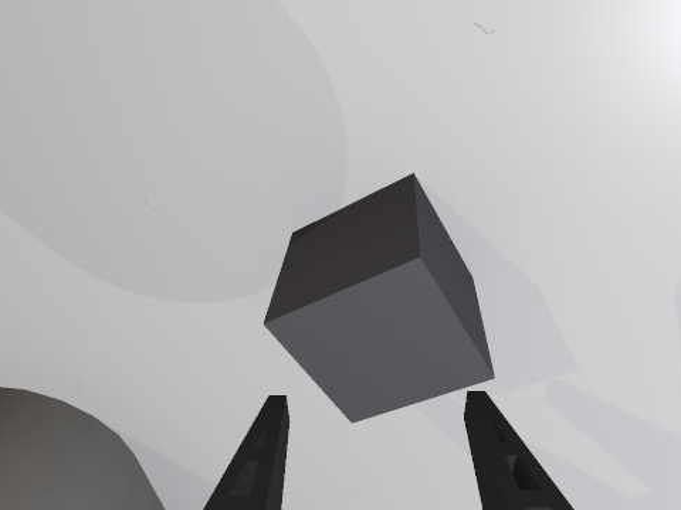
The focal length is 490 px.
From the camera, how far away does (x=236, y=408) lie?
0.167 metres

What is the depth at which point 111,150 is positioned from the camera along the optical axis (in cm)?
11.7

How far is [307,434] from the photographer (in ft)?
0.565

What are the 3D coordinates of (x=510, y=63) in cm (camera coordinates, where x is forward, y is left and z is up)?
(9.8, -3.4, 3.8)

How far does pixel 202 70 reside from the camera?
0.104 metres

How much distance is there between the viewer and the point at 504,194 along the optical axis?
0.114m

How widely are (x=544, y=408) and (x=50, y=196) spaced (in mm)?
154

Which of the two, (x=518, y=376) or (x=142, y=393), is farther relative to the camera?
(x=142, y=393)

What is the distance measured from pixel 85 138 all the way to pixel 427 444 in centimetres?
13.9

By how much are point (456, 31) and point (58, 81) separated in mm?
85

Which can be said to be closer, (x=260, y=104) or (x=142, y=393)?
(x=260, y=104)

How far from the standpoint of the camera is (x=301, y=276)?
104mm

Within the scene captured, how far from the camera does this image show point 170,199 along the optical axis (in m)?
0.123

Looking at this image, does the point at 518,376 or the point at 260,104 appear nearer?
the point at 260,104

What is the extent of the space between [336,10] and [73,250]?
0.094 meters

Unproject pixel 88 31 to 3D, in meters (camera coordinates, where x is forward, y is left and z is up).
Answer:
(0.102, 0.052, 0.046)

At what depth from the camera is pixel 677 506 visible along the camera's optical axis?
0.178 metres
